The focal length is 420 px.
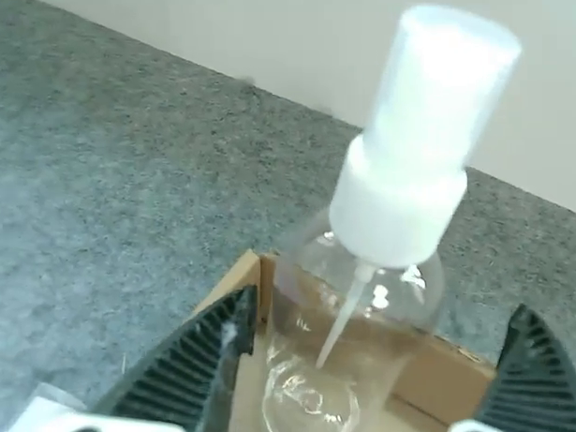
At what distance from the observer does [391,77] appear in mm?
64

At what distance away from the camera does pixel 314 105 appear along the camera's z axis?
0.975 feet

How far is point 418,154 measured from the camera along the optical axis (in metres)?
0.07

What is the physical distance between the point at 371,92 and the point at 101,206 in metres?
0.18

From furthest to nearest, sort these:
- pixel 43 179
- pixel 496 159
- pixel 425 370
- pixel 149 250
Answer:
pixel 496 159, pixel 43 179, pixel 149 250, pixel 425 370

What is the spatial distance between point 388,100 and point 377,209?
19mm

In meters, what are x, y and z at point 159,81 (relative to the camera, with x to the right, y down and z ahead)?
(-0.089, -0.093, 0.297)

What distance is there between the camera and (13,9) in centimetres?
34.3

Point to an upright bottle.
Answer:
(305, 374)

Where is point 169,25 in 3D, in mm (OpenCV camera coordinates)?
(-87, -140, 315)

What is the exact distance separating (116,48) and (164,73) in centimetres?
4.9

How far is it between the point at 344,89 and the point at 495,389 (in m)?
0.23

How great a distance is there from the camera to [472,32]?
0.06 meters

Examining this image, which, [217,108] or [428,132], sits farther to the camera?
[217,108]

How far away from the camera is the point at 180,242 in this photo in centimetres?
20.5

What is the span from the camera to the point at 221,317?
0.10 meters

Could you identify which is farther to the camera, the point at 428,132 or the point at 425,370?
the point at 425,370

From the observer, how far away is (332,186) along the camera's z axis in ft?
0.81
